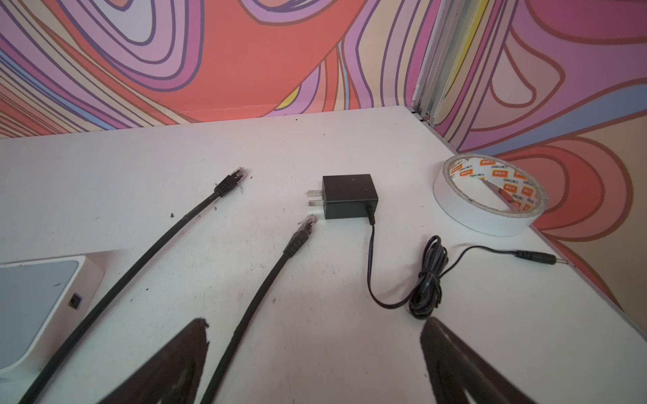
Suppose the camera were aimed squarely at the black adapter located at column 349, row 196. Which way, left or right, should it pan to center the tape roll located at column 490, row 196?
Right

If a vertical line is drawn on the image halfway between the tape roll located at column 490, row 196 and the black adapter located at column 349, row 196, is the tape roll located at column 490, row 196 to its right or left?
Right

